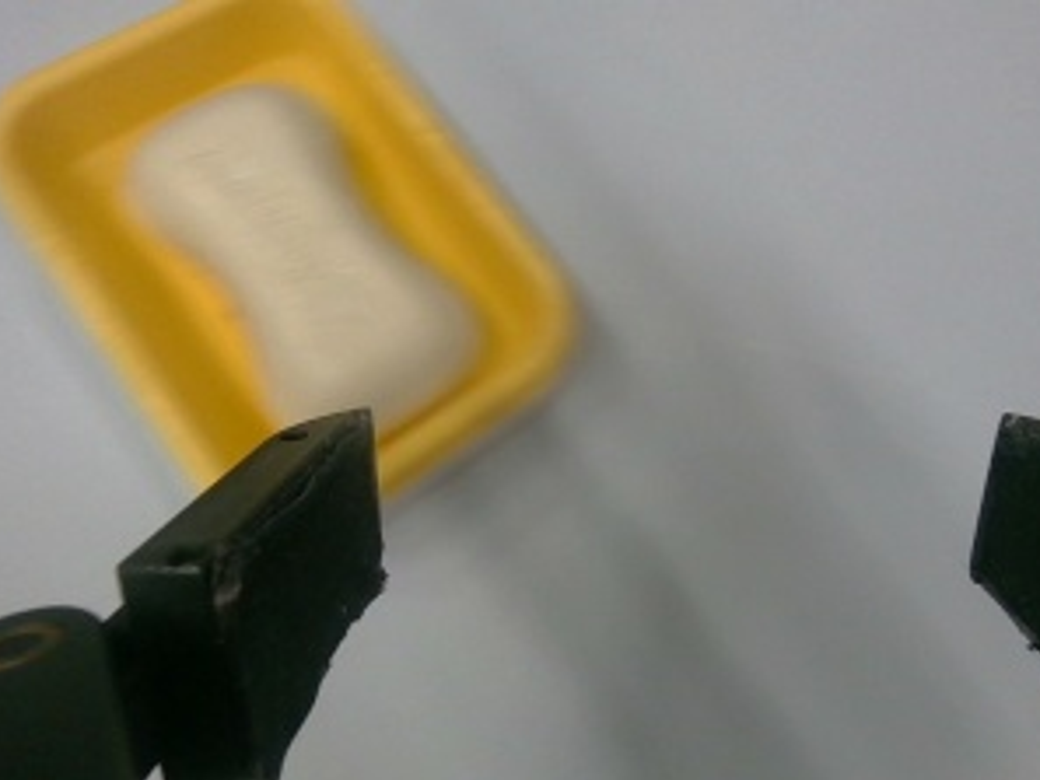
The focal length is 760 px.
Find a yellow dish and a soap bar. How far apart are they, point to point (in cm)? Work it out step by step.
Yellow dish: at (75, 117), depth ≈ 18.4 cm
Soap bar: at (362, 327), depth ≈ 16.6 cm
Difference across the image ≈ 9.3 cm
Depth difference = 18.4 − 16.6 = 1.8 cm
Distance = √(difference across the image² + depth difference²) = √(9.3² + 1.8²) = 9.5 cm
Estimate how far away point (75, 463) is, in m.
0.190
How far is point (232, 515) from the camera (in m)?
0.069
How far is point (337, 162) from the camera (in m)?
0.181
